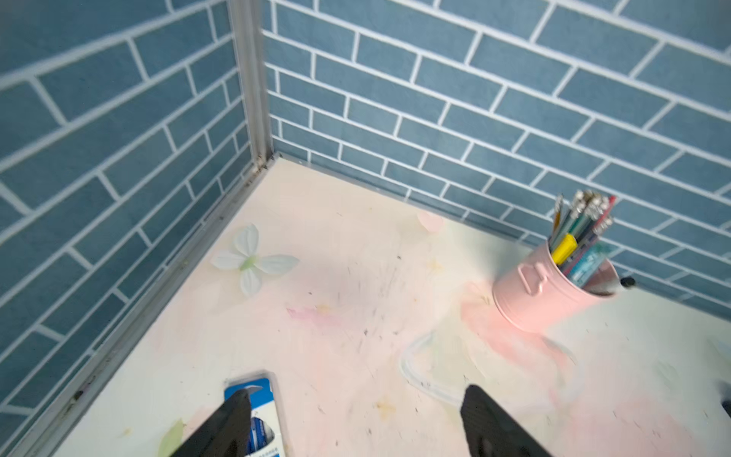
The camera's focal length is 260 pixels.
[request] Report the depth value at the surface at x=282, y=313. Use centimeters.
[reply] Around 34.7 centimeters.
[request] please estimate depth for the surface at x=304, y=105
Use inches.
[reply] Around 18.3 inches.
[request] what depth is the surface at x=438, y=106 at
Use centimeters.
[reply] Around 40.0 centimeters.
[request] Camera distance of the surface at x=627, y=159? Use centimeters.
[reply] Around 37.1 centimeters.
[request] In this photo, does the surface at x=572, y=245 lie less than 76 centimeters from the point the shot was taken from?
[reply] Yes.
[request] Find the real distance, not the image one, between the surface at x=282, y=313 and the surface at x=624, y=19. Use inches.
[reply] Around 20.1 inches.
